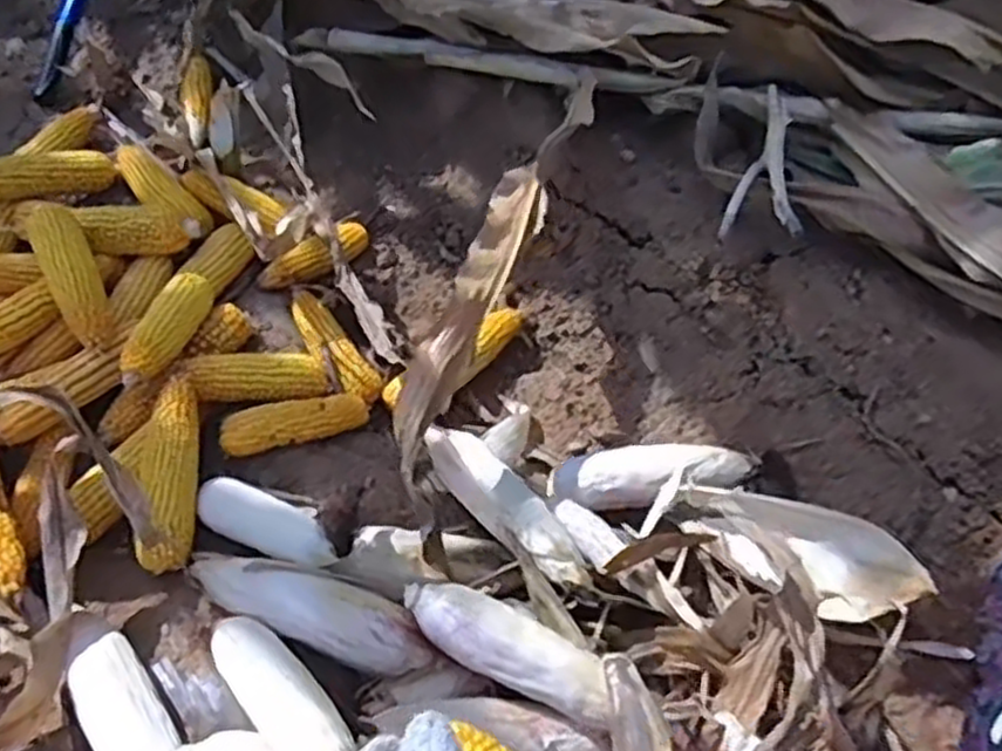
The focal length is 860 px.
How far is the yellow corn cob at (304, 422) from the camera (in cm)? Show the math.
Opposite edges: (219, 440), (370, 406)
Real size ≈ 15.9 cm
Size in pixels = √((370 − 219)² + (440 − 406)²) = 155 px
Distance = focal length × real size / size in pixels = 860 × 15.9 / 155 = 88.2 cm
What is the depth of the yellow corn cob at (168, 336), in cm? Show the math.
Opposite edges: (204, 276), (124, 385)
Real size ≈ 13.9 cm
Size in pixels = √((204 − 124)² + (385 − 276)²) = 135 px
Distance = focal length × real size / size in pixels = 860 × 13.9 / 135 = 88.5 cm
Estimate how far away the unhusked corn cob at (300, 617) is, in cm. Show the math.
Opposite edges: (195, 554), (434, 664)
Real size ≈ 23.3 cm
Size in pixels = √((434 − 195)² + (664 − 554)²) = 263 px
Distance = focal length × real size / size in pixels = 860 × 23.3 / 263 = 76.2 cm
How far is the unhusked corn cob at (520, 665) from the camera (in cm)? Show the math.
Opposite edges: (404, 594), (609, 696)
Real size ≈ 18.7 cm
Size in pixels = √((609 − 404)² + (696 − 594)²) = 229 px
Distance = focal length × real size / size in pixels = 860 × 18.7 / 229 = 70.2 cm
